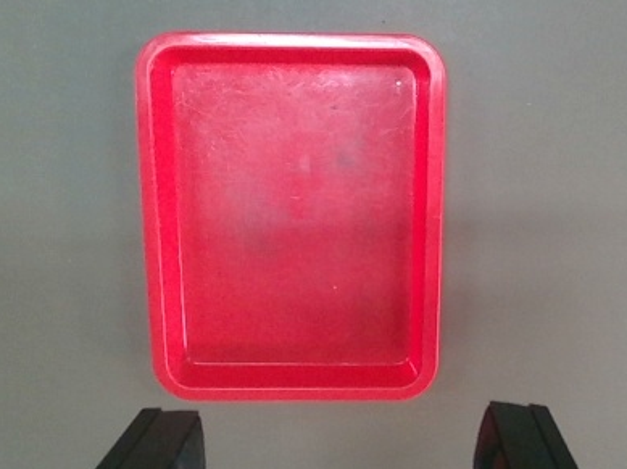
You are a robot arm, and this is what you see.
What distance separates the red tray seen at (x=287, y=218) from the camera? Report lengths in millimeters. 581 mm
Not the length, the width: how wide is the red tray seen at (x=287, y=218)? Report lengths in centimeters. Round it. 26 cm
